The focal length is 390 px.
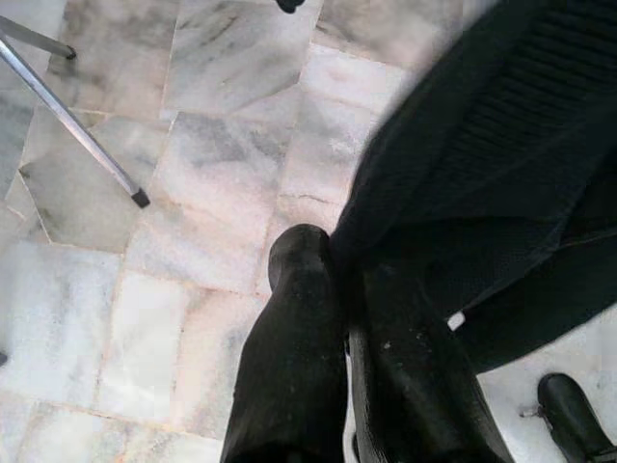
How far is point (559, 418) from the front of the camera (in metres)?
0.56

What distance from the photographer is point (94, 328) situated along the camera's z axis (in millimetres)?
704

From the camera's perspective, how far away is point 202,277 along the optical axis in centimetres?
70.3

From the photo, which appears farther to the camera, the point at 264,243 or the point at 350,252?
the point at 264,243

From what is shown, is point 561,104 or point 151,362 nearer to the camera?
point 561,104

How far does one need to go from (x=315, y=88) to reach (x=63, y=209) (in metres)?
0.57

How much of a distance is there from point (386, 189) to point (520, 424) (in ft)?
2.24

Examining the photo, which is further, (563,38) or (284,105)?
(284,105)

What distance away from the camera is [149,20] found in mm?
891

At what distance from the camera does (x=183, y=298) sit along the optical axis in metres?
0.69

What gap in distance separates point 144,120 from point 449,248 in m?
0.84

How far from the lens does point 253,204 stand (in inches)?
28.90

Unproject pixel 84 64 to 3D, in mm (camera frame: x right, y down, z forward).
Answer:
(-511, -385, 872)

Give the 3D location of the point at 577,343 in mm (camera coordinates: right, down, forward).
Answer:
(431, 177, 611)

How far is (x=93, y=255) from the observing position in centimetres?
73.5

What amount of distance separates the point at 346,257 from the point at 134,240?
2.420ft

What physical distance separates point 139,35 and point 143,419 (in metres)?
0.81

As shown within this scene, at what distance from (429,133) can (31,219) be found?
913mm

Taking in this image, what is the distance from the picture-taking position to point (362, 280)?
7.2cm

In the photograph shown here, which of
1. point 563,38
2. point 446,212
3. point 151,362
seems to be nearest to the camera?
point 563,38

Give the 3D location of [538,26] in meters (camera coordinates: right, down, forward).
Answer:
(0.036, -0.033, 0.060)

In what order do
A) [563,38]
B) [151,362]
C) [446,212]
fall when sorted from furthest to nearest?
[151,362] > [446,212] > [563,38]

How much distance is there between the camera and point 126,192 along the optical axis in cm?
76.2
